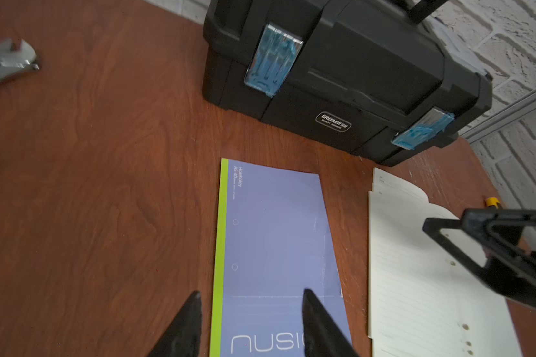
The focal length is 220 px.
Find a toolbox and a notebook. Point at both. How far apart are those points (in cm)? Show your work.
Toolbox: at (332, 59), depth: about 25.7 cm
Notebook: at (274, 247), depth: about 26.8 cm
Gap in the image plane: about 22.2 cm
Depth gap = 26.8 - 25.7 = 1.1 cm
Distance = sqrt(gap in the image plane^2 + depth gap^2) = sqrt(22.2^2 + 1.1^2) = 22.2 cm
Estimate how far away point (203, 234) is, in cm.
24.3
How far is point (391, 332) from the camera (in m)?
0.278
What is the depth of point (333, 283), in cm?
28.0
